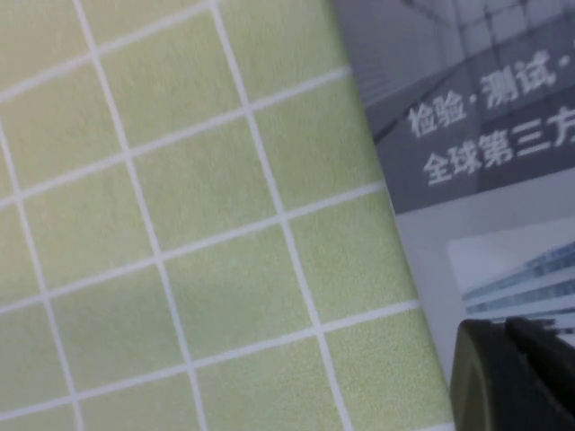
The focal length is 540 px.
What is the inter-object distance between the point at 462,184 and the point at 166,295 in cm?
11.6

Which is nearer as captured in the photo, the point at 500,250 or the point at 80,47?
the point at 500,250

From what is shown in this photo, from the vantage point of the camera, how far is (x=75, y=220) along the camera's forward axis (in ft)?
0.722

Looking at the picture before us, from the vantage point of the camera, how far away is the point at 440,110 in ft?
0.617

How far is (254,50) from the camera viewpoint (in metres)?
0.205

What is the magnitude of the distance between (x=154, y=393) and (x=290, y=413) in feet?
0.176

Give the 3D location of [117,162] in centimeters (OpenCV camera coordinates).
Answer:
(-6.6, -2.4, 21.7)

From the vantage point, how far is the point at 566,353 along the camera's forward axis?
0.093 meters

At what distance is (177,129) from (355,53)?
0.240 feet

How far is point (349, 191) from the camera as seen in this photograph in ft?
0.637

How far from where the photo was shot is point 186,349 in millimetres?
206

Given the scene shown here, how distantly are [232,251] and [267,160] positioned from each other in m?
0.037

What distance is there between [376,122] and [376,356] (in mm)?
83

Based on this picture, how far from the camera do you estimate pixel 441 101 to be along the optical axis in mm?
188

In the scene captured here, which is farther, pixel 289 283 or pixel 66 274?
pixel 66 274

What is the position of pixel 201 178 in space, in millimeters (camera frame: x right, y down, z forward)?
(-32, -17, 208)

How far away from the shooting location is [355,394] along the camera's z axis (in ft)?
0.625

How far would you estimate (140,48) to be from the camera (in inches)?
8.52

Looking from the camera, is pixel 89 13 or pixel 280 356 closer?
pixel 280 356

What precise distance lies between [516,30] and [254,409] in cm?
16.1

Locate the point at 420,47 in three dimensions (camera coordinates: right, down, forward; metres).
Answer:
(0.047, -0.062, 0.191)
